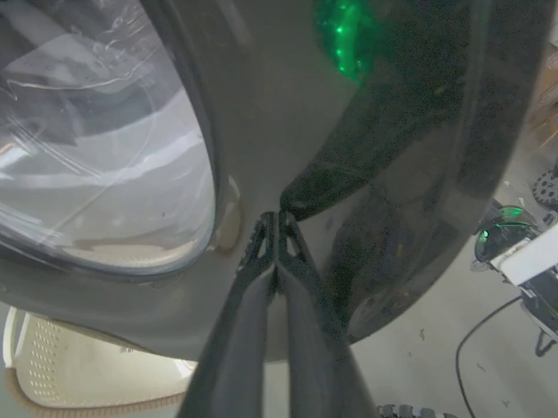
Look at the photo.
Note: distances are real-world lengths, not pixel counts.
The spot at column 78, row 367 from the spot at column 167, row 369, distance?
14.3 centimeters

How long would a straight line from the spot at column 15, row 322 to the spot at column 154, row 364 be?
22.8 centimeters

depth of the spot at column 167, row 369
51.2 centimeters

What's the camera's distance to the spot at column 78, row 367?
46.3 centimeters

How much more remote from the camera is the spot at column 104, row 378 than the spot at column 15, row 322?
9.8 centimeters

What's the range from the camera to the spot at column 74, row 395?
43.9 centimeters

As seen in the photo, which lies farther from the camera: the spot at column 154, row 364 or the spot at column 34, row 351?
the spot at column 154, row 364

Could you work out the distance between the spot at column 104, row 378 and the spot at column 74, row 395?
4.6 centimeters

